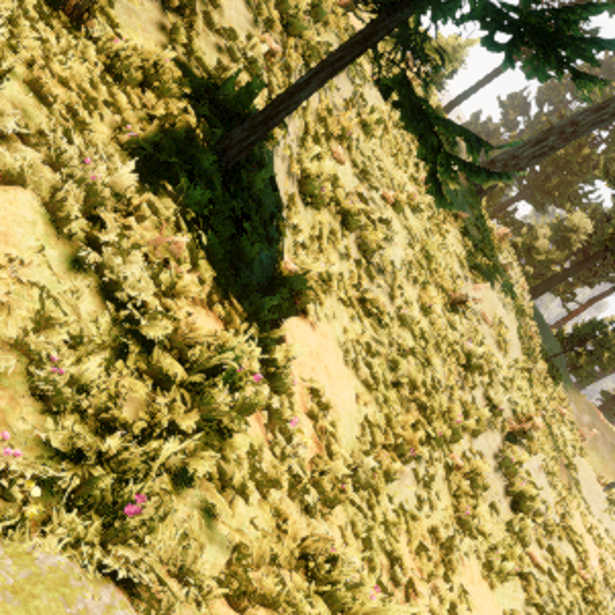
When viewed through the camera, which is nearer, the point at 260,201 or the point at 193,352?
the point at 193,352

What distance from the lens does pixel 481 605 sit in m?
10.2

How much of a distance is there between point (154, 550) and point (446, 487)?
28.8ft

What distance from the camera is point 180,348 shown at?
405cm

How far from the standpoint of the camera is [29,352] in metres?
3.20

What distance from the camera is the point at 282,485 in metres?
4.64

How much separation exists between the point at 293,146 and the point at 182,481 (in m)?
6.92

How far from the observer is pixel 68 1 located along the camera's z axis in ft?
17.7

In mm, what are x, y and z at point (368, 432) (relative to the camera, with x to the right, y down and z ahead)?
(797, 1747, 9090)

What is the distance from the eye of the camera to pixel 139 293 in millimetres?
4053

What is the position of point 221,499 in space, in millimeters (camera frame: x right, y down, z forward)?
(-505, 1110, 3654)

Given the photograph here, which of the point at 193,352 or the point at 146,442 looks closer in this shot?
the point at 146,442

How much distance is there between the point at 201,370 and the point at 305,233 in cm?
587

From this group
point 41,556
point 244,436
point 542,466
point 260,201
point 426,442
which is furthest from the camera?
point 542,466

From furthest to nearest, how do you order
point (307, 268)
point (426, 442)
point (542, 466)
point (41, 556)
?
point (542, 466) > point (426, 442) > point (307, 268) > point (41, 556)

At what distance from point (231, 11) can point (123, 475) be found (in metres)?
6.87

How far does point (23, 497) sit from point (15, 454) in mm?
242

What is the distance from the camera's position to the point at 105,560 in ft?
9.20

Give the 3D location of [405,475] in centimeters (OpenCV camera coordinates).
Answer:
(141, 254, 990)

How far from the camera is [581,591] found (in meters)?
13.1

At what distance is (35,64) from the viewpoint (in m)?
4.51

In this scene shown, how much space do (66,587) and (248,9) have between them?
7906 mm

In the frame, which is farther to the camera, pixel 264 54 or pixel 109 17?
pixel 264 54
